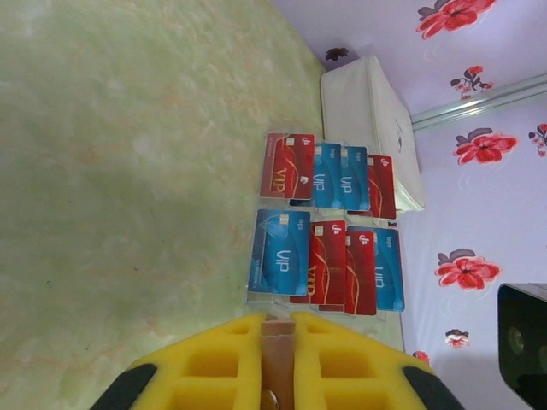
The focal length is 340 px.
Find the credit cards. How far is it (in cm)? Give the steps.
Position in the image: (325, 225)
Edge pixels: (317, 222), (317, 303)
Span in the image = 303 - 222 = 81 px
True span ~ 8.3 cm
Distance from the camera = focal length * true span / span in the image = 340 * 8.3 / 81 = 34.8 cm
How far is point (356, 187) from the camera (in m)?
0.376
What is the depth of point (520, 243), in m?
0.671
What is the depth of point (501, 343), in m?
0.136
